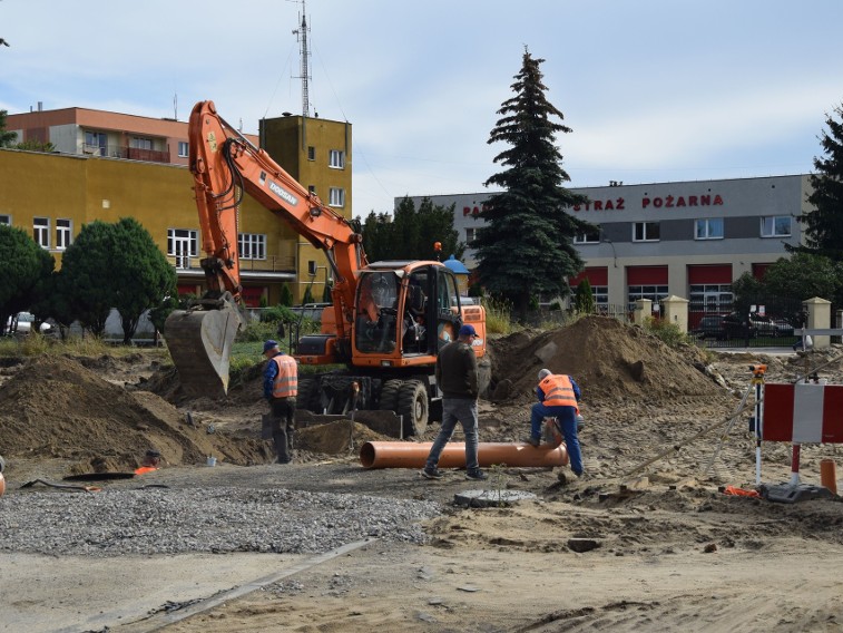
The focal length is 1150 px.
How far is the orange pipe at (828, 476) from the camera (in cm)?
1146.9
